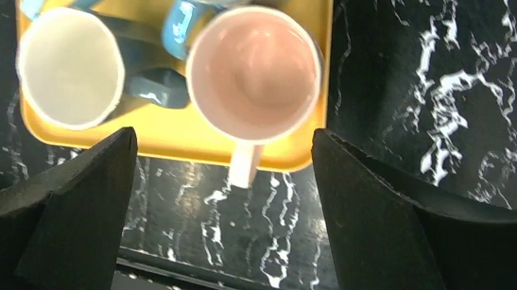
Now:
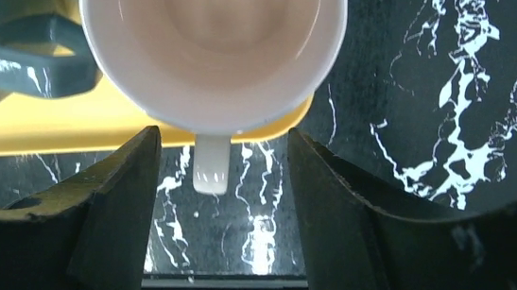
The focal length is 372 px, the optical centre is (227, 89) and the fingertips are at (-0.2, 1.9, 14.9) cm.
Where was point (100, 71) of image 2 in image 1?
[190, 100]
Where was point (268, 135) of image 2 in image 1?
[290, 168]
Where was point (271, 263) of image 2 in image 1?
[283, 278]
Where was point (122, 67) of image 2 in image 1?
[202, 100]
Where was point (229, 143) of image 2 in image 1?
[258, 161]
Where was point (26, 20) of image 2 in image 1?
[156, 69]
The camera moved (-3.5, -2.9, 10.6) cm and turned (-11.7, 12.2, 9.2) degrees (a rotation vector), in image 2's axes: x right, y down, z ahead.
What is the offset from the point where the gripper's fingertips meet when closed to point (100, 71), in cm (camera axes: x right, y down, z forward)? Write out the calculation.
In image 1: (190, 100)
Lens distortion: small
With the camera's turn undone = (190, 100) rotated by (11.7, -12.2, -9.2) degrees = (102, 35)
Parallax in y = 35 - 71 = -36 px
Pixels from centre = 35 - 89 = -54 px
Depth = (focal length × move down - pixels from centre × move ahead) / parallax = (372 × (-2.9) - (-54) × 10.6) / (-36) = (-1078.8 - (-572.4)) / (-36) = -506.4 / (-36) = 14.1 cm
Right of the camera = (x - centre x) × depth / focal length = (100 - 227) × 14.1 / 372 = -4.8 cm
Down from the camera = (y - centre y) × depth / focal length = (71 - 89) × 14.1 / 372 = -0.7 cm
From the fingertips = (right, down, depth) - fingertips = (-4.8, -0.7, 14.1) - (-0.2, 1.9, 14.9) = (-4.6, -2.6, -0.8) cm
Is that point where the fingertips would close? no
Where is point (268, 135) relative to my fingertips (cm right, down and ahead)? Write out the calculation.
In image 1: (290, 168)
Lens distortion: small
With the camera's turn undone = (290, 168) rotated by (11.7, -12.2, -9.2) degrees = (215, 86)
Parallax in x = 215 - 268 = -53 px
Pixels from centre = 215 - 227 = -12 px
Depth = (focal length × move right - pixels from centre × move ahead) / parallax = (372 × (-3.5) - (-12) × 10.6) / (-53) = (-1302 - (-127.2)) / (-53) = -1174.8 / (-53) = 22.2 cm
Right of the camera = (x - centre x) × depth / focal length = (268 - 227) × 22.2 / 372 = 2.4 cm
Down from the camera = (y - centre y) × depth / focal length = (135 - 89) × 22.2 / 372 = 2.7 cm
From the fingertips = (right, down, depth) - fingertips = (2.4, 2.7, 22.2) - (-0.2, 1.9, 14.9) = (2.6, 0.8, 7.3) cm
Is that point where the fingertips would close? no
